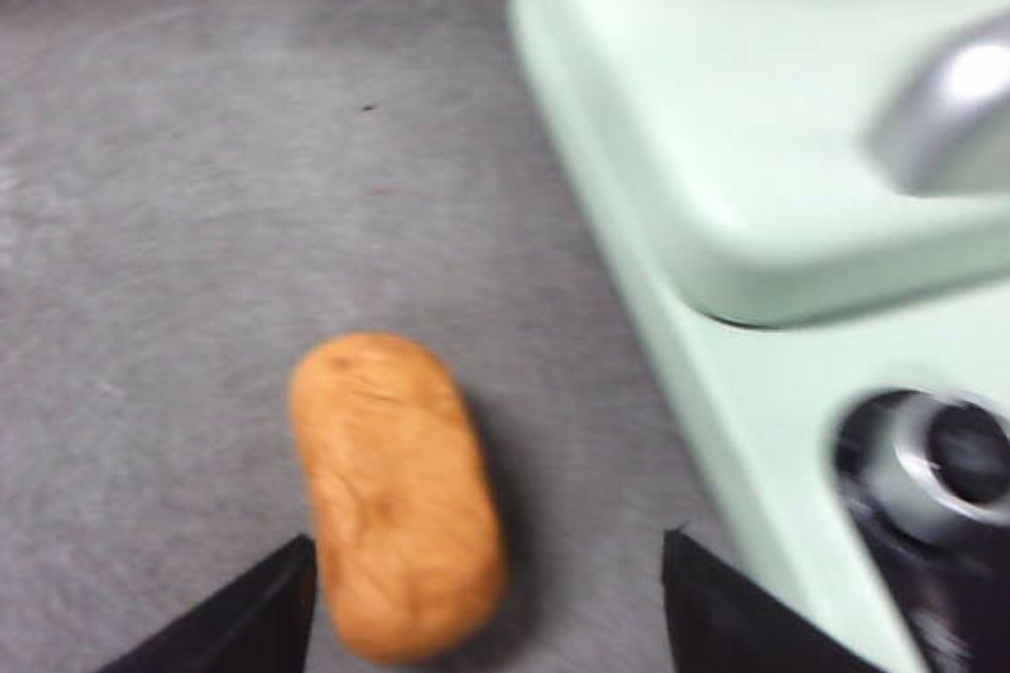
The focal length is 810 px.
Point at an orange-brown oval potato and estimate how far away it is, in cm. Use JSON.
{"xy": [411, 558], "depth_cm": 20.0}
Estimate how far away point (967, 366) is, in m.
0.224
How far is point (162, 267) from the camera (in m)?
0.284
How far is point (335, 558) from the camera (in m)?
0.201
